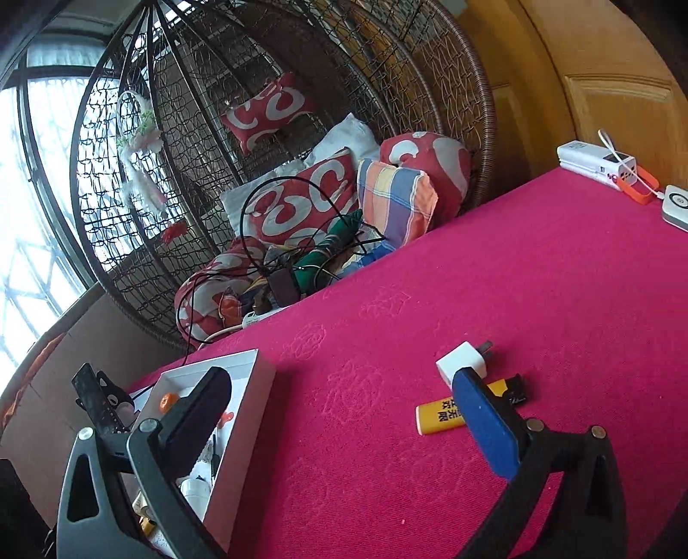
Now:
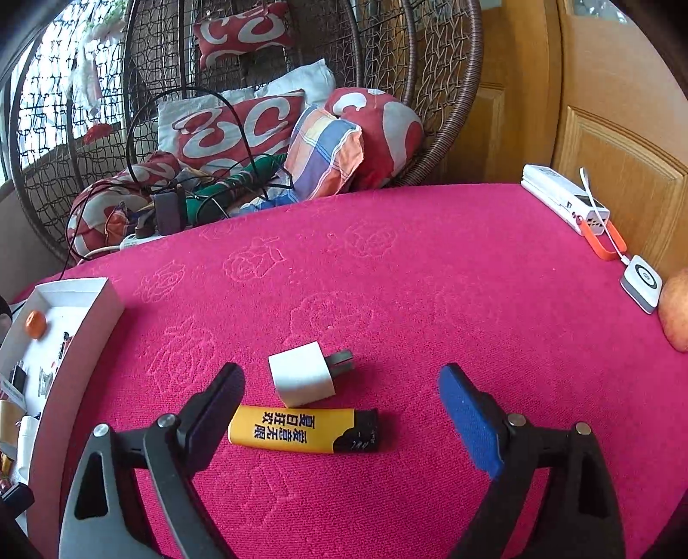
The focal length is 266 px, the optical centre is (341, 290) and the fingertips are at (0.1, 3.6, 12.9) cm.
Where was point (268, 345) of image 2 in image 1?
[425, 360]
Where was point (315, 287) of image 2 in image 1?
[444, 309]
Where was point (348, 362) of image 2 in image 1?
[490, 349]
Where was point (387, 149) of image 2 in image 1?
[451, 182]
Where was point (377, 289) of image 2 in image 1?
[490, 294]
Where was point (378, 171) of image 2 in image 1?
[451, 203]
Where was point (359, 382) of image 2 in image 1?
[499, 362]
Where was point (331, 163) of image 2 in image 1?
[412, 208]
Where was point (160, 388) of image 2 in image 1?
[340, 420]
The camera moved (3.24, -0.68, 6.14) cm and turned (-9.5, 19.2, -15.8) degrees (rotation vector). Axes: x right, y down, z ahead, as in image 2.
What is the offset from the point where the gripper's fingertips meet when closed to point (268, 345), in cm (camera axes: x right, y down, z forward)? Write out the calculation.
Same point in image 1: (425, 360)
Lens distortion: too large to triangulate
Estimated depth ≈ 17.0 cm
Right of the camera ≈ -4.9 cm
Down from the camera ≈ 3.7 cm
Offset = (right, down, depth) - fingertips = (-4.9, 3.7, 17.0) - (0.1, 3.6, 12.9) = (-5.0, 0.1, 4.1) cm
Between the fingers? no
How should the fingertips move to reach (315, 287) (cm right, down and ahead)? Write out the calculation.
Same point in image 1: (444, 309)
Lens distortion: too large to triangulate
Estimated depth ≈ 20.5 cm
Right of the camera = (x - centre x) × depth / focal length = (315 - 341) × 20.5 / 266 = -2.0 cm
Down from the camera = (y - centre y) × depth / focal length = (287 - 290) × 20.5 / 266 = -0.2 cm
Offset = (right, down, depth) - fingertips = (-2.0, -0.2, 20.5) - (0.1, 3.6, 12.9) = (-2.1, -3.8, 7.6) cm
Between the fingers? no
